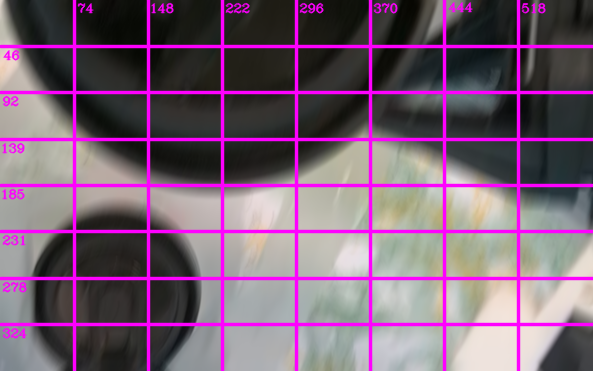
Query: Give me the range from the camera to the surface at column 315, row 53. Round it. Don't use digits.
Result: Nine centimetres.
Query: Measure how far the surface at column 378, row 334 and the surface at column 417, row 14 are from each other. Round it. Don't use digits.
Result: Forty-three centimetres.
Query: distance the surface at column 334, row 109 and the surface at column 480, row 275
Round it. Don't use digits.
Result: Forty-six centimetres.
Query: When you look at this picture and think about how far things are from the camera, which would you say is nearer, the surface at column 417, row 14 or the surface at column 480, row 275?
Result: The surface at column 417, row 14.
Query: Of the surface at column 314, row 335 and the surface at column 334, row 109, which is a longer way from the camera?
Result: The surface at column 314, row 335.
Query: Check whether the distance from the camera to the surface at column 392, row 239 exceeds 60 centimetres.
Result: No.
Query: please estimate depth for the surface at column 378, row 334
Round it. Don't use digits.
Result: Forty-nine centimetres.
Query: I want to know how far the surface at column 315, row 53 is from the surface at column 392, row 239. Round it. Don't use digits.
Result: Forty-one centimetres.
